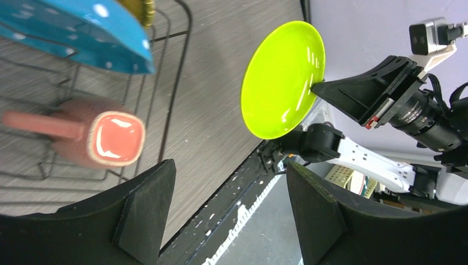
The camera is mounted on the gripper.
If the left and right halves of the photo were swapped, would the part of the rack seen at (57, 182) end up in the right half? yes
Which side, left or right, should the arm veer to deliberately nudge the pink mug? left
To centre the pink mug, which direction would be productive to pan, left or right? left
